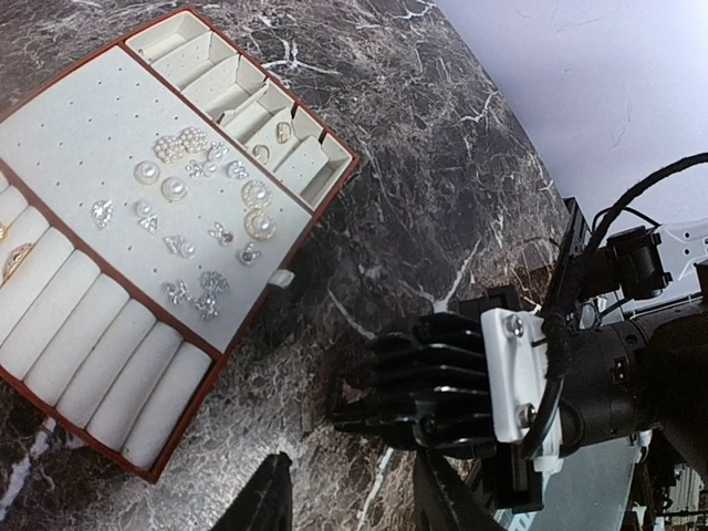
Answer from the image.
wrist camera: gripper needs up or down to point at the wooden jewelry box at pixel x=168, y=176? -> up
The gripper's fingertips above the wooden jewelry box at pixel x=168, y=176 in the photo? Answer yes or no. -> No.
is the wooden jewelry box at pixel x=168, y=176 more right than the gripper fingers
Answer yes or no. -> No.
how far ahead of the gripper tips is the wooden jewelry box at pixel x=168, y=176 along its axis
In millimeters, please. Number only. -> 98
